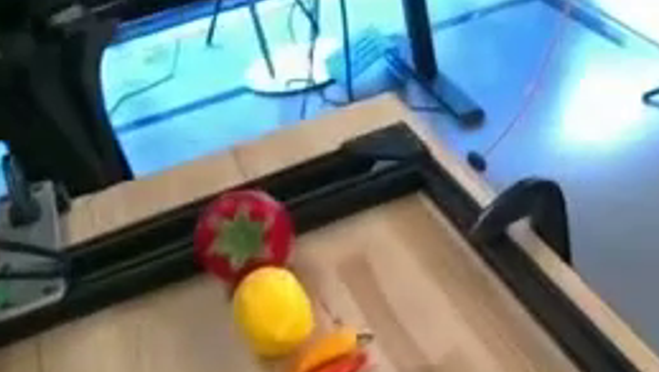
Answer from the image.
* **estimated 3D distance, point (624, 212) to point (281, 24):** 1.84 m
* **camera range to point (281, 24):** 3.48 m
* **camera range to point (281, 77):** 3.08 m
